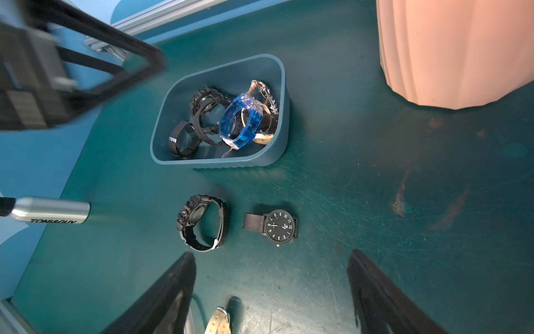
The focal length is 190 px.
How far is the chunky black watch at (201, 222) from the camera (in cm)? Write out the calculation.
True size: about 7.4 cm
Edges: (177, 218), (228, 228)
Size in the image = sqrt((228 - 177)^2 + (228 - 218)^2) = 52 px
Depth = focal length * true size / size in the image = 190 * 7.4 / 52 = 27.0 cm
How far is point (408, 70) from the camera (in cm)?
20.1
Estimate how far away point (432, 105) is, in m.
0.229
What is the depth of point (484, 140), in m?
0.208
